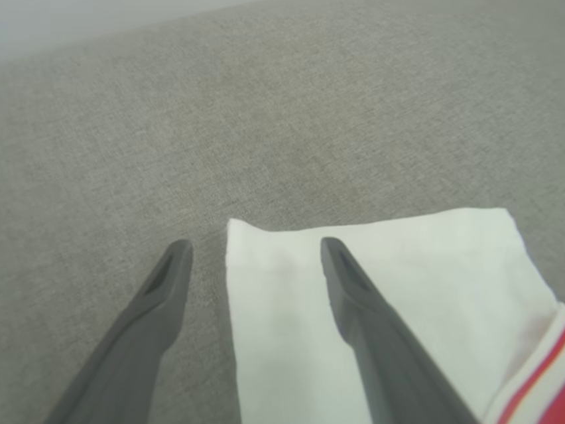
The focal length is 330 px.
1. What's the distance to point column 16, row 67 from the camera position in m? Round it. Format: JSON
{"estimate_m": 0.14}
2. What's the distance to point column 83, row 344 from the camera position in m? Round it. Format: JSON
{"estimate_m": 0.10}
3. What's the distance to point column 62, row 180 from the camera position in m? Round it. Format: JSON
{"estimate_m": 0.12}
